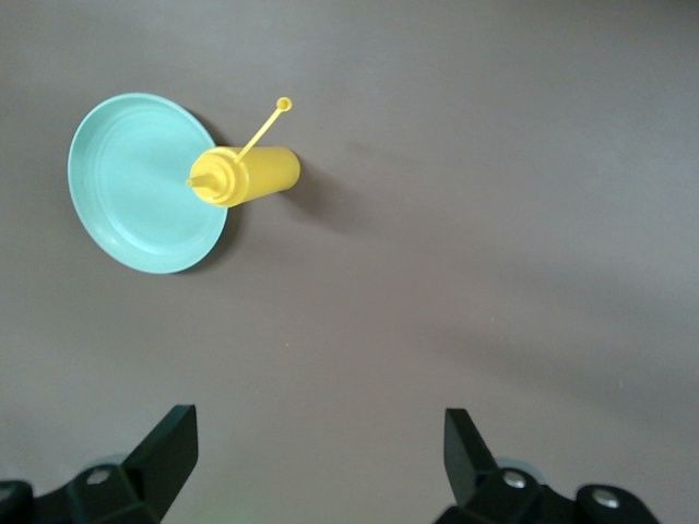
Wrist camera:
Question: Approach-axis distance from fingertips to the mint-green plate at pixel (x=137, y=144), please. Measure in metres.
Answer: 0.336 m

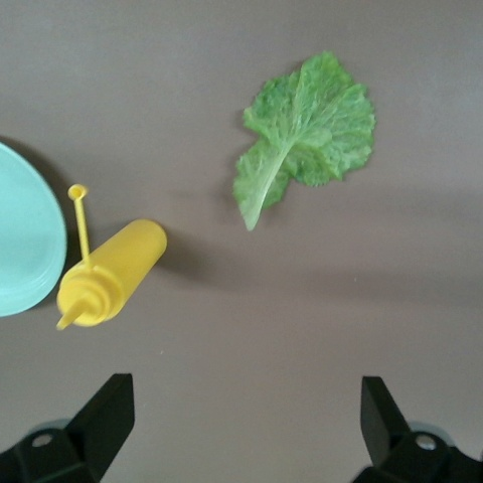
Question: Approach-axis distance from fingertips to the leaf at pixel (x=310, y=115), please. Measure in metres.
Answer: 0.216 m

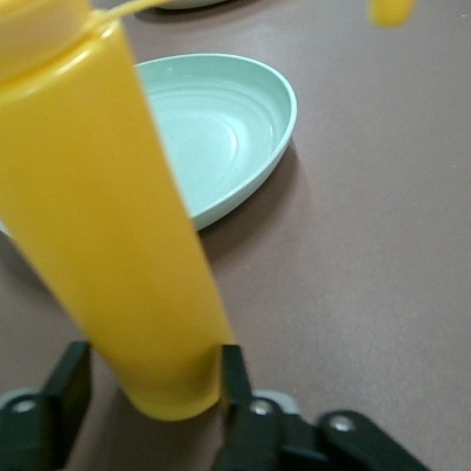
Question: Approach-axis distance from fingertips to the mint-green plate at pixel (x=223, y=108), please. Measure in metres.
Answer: 0.161 m

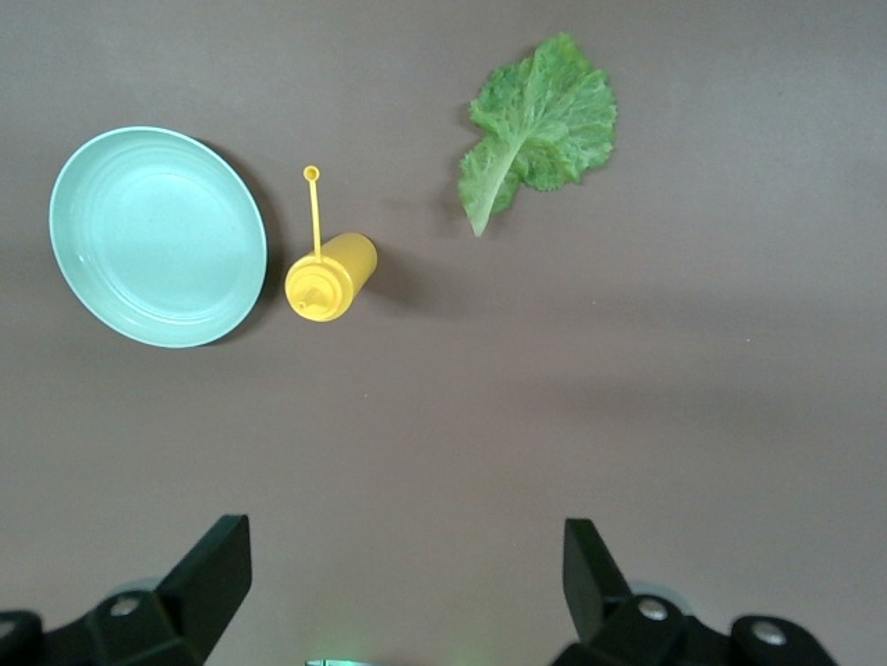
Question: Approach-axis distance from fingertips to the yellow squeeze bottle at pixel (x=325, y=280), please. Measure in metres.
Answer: 0.207 m

